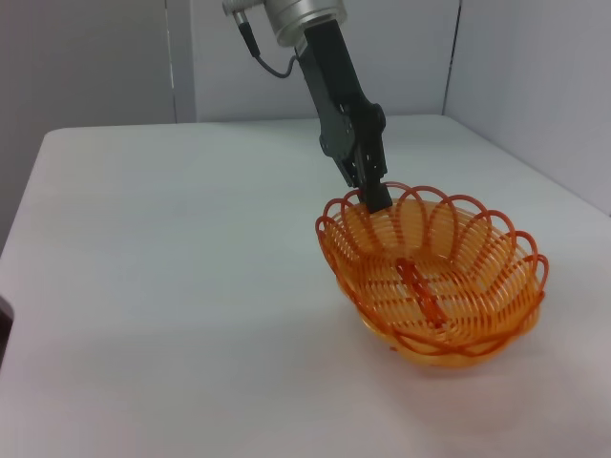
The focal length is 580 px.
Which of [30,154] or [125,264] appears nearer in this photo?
[125,264]

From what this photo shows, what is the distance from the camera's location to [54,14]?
1.095 meters

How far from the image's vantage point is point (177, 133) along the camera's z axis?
2.627 ft

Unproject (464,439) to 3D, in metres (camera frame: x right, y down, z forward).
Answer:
(0.087, 0.118, 0.330)

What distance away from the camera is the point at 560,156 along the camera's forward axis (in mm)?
674

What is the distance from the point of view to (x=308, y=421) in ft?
1.109

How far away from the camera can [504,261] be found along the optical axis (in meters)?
0.422

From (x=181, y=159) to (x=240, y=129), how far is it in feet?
0.473

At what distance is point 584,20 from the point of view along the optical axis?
2.024 ft

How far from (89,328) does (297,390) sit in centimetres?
15.8

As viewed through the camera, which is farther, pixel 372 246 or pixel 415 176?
pixel 415 176

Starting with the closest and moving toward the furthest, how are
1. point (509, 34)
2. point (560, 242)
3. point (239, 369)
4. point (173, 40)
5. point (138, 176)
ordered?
1. point (239, 369)
2. point (560, 242)
3. point (138, 176)
4. point (509, 34)
5. point (173, 40)

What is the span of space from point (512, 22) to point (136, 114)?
31.44 inches

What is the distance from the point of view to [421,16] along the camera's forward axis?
2.775 ft

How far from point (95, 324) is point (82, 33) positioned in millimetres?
892

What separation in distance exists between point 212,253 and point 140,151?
0.281m

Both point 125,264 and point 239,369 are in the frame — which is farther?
point 125,264

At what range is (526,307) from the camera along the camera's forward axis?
38.2cm

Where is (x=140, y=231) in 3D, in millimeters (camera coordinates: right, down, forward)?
(-159, 1, 540)

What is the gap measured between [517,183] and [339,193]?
0.216 metres

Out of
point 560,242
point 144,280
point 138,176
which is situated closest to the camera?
point 144,280

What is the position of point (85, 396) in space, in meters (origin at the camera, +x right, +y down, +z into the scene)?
(-0.136, 0.100, 0.350)

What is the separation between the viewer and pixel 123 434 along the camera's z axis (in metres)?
0.325
